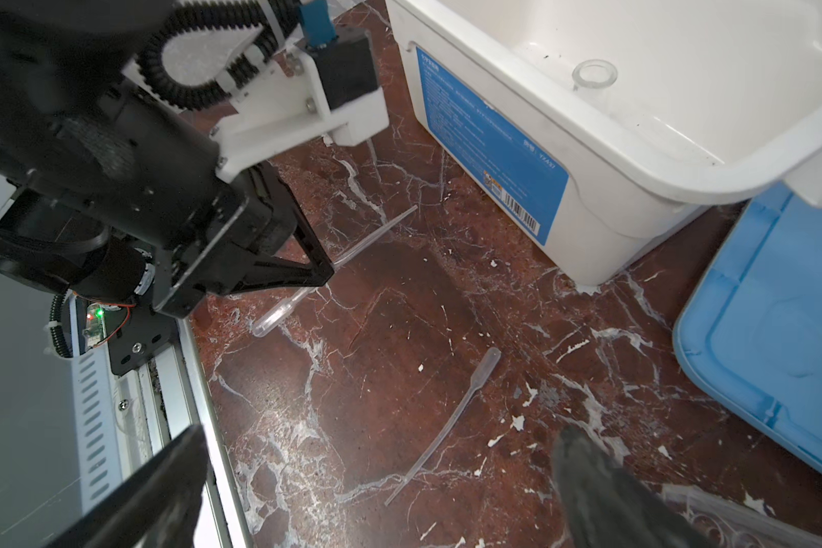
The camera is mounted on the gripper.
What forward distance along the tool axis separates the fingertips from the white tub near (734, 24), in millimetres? 253 mm
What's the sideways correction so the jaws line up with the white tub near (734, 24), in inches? right: 11.4 in
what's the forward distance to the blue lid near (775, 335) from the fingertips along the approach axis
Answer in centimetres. 13.3 cm
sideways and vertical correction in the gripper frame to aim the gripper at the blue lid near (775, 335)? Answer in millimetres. right: 296 mm; down: 83 mm
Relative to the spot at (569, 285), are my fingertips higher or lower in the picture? lower
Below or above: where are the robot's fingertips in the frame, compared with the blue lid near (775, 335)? below
